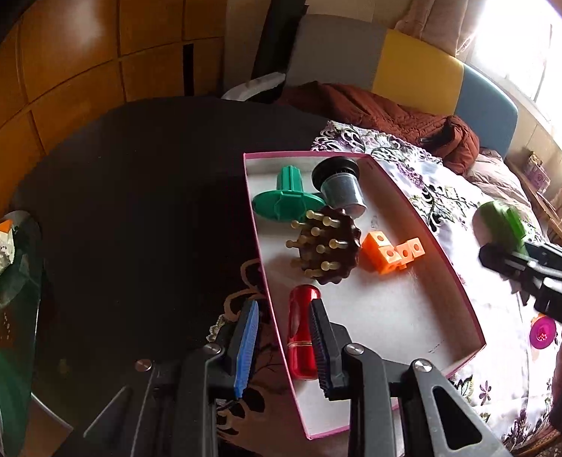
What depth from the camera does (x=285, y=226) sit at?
0.795ft

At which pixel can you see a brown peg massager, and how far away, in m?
[329, 244], 0.162 m

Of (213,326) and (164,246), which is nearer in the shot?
(213,326)

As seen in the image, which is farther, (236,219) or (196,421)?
(236,219)

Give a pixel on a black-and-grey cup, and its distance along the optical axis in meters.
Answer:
[340, 185], 0.233 meters

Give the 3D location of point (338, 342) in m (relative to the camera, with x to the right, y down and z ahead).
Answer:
(0.022, 0.044, 0.081)

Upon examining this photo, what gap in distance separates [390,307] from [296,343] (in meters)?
0.10

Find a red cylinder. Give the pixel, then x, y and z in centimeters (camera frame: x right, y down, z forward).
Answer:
(301,331), at (1.4, 7.0, 14.6)

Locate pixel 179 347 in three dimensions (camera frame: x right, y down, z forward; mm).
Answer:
(-82, 93, 152)

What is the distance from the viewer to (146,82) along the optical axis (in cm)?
70.1

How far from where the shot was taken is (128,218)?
0.766ft

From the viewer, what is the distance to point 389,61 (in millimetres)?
691

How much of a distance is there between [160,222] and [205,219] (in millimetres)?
54

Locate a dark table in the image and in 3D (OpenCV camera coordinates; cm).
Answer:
[138, 188], at (-19.5, -5.7, 27.0)

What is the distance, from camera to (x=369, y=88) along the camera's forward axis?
79.2cm

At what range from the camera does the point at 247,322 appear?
9.2cm

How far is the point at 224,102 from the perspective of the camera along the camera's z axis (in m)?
0.50

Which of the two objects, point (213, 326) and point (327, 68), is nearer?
point (213, 326)

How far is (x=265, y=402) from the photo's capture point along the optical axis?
5.18 inches

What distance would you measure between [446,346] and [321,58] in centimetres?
105.8

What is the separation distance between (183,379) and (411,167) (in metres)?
0.47
